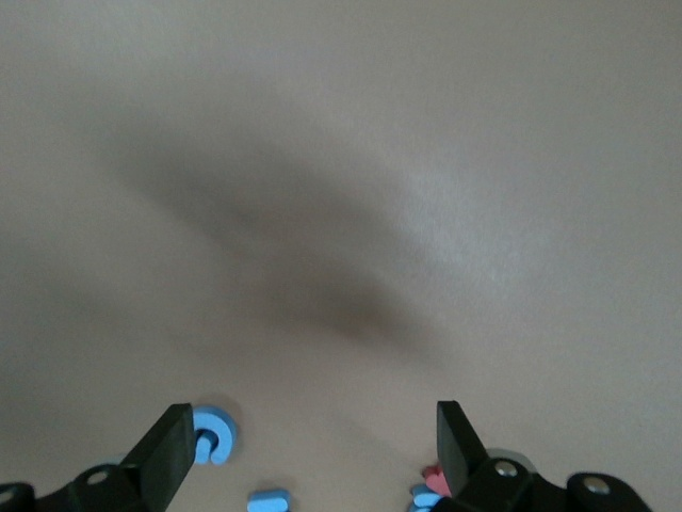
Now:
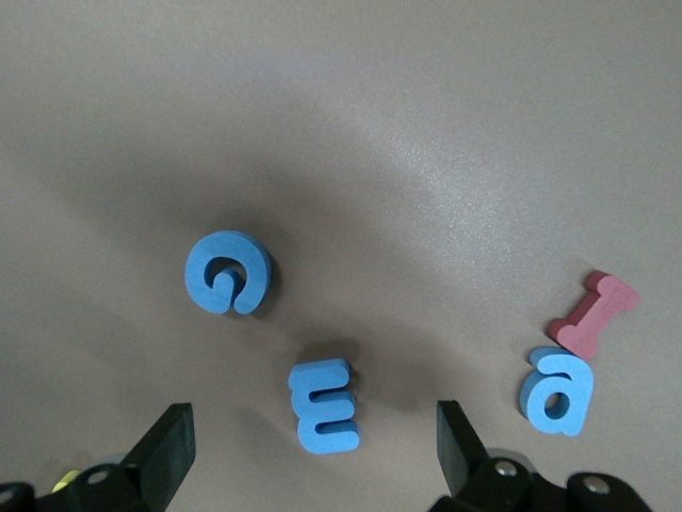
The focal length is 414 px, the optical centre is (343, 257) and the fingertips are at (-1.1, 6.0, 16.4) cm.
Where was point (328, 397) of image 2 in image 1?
out of view
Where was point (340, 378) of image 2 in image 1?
[281, 507]
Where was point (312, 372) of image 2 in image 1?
[263, 503]
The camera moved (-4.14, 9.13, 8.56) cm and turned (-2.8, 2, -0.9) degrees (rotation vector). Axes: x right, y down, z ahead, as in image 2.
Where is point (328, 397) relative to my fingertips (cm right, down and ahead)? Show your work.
Same point in image 1: out of view, so can't triangulate
Depth ≈ 16.5 cm
Right of the camera = (x - centre x) · depth / focal length = (328 - 343) · 16.5 / 414 = -0.6 cm
Down from the camera = (y - centre y) · depth / focal length = (397 - 257) · 16.5 / 414 = 5.6 cm
From the fingertips = (right, down, depth) - fingertips = (-0.6, 5.6, 16.5) - (-1.1, 6.0, 16.4) = (0.5, -0.4, 0.1) cm
Between the fingers? yes
